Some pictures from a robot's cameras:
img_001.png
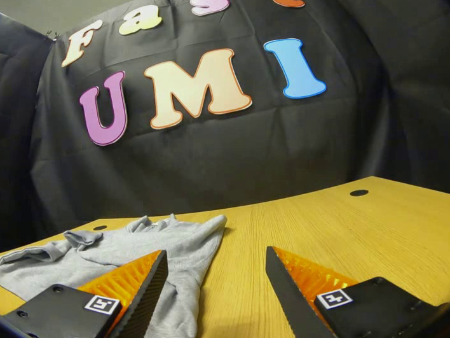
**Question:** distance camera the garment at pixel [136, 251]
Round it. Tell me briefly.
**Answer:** It's roughly 36 centimeters from the lens.

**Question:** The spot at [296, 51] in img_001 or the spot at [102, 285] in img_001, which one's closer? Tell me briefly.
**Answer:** The spot at [102, 285] in img_001 is closer.

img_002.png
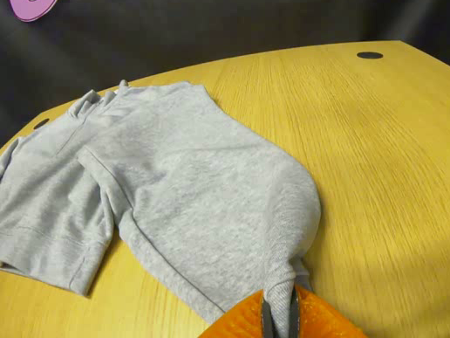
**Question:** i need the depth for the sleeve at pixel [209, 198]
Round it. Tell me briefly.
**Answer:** Maybe 24 centimeters.

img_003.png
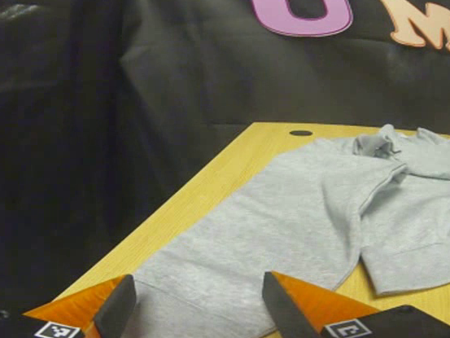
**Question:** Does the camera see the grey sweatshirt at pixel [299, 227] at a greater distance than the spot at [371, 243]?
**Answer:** Yes

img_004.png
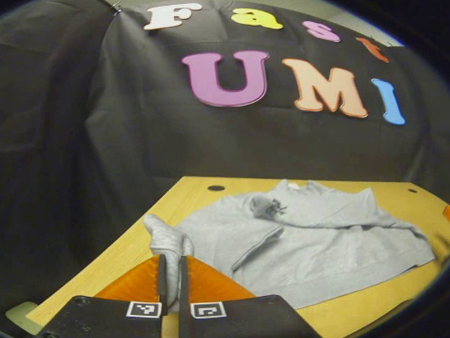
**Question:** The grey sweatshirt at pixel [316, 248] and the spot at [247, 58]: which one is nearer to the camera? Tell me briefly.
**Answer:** The grey sweatshirt at pixel [316, 248] is closer to the camera.

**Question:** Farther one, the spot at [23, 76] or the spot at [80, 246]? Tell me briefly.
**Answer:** That would be the spot at [80, 246].

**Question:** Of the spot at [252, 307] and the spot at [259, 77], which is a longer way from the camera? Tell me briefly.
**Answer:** I'd go with the spot at [259, 77].

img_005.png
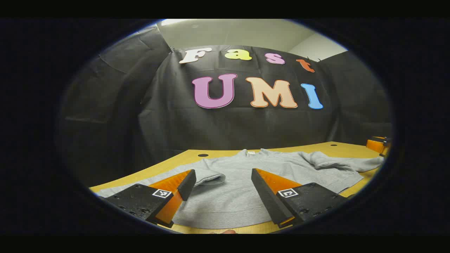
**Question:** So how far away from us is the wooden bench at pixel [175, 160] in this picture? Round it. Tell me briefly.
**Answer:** The camera is 46 centimeters from the wooden bench at pixel [175, 160].

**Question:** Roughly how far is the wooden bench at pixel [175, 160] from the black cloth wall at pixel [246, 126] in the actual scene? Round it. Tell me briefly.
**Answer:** Best guess: 46 centimeters.

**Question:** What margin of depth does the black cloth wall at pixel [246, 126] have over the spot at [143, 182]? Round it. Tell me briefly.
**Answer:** by 50 centimeters

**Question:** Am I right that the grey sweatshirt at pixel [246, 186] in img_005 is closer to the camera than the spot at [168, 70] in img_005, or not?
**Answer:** Yes

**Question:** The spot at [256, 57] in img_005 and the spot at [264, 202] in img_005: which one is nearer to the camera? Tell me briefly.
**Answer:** The spot at [264, 202] in img_005.

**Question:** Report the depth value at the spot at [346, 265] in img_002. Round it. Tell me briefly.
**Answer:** About 16 centimeters from the camera.

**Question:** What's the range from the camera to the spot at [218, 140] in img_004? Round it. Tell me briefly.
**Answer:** 73 centimeters from the camera.

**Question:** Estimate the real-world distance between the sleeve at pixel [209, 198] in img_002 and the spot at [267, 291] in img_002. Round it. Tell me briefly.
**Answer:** Approximately 13 centimeters.

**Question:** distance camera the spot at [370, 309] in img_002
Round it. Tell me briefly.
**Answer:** 13 centimeters or so.

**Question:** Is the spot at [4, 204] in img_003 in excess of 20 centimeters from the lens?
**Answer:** Yes

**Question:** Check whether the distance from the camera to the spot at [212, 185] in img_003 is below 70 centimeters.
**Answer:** Yes

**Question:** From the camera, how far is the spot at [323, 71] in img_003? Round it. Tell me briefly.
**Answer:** It's 64 centimeters away.

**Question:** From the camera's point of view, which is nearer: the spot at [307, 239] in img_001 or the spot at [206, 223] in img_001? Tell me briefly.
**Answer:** The spot at [307, 239] in img_001, by the look of it.

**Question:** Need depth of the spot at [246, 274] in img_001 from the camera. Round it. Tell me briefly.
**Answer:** 26 centimeters from the camera.

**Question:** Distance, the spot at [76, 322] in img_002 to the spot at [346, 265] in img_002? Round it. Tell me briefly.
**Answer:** Estimated: 23 centimeters.

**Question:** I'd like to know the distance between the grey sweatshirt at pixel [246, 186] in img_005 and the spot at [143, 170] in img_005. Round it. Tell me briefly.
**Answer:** Somewhere around 33 centimeters.

